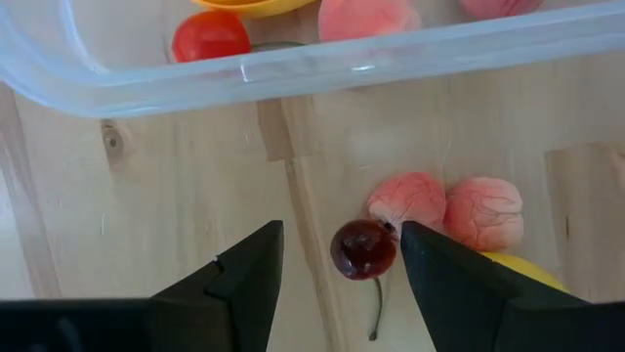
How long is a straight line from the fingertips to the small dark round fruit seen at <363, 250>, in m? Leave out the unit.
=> 0.009
